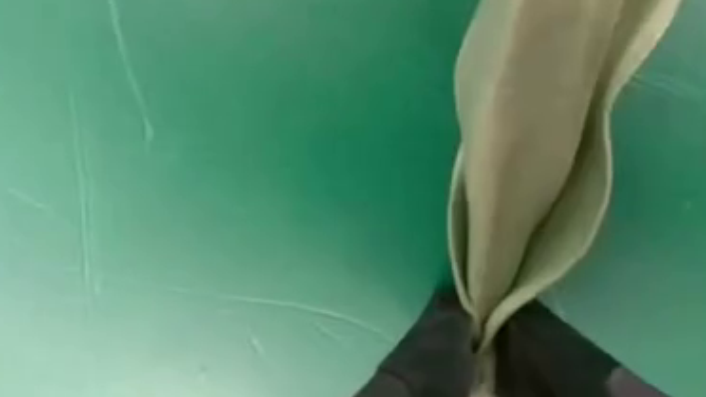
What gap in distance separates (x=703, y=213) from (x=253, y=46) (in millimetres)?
82

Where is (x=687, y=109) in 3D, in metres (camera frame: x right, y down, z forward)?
(0.055, -0.015, 0.096)

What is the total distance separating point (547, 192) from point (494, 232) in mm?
11

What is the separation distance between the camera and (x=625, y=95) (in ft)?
0.314

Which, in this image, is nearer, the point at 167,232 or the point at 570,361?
the point at 570,361

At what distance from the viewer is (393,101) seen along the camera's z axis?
0.102m

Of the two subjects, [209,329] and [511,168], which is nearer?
[511,168]

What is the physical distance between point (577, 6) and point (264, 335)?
0.262 ft

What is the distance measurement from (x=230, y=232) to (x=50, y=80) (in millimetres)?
37

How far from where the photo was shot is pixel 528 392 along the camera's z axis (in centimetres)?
8.1

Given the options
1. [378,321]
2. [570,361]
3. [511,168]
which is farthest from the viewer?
[378,321]

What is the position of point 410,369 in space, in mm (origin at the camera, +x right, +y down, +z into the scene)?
(7, 20, 70)

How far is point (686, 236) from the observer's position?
0.105 metres

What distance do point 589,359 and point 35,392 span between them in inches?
4.26

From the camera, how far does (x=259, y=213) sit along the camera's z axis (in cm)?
11.1

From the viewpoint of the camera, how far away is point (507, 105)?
92 mm

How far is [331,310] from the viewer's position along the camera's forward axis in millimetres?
117

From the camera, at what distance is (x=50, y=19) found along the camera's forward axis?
10.1 cm

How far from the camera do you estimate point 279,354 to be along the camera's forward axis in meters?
0.121

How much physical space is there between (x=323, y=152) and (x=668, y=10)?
5.9cm

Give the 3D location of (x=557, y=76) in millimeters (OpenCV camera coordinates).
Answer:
(31, -18, 90)

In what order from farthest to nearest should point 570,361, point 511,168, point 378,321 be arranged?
point 378,321, point 511,168, point 570,361
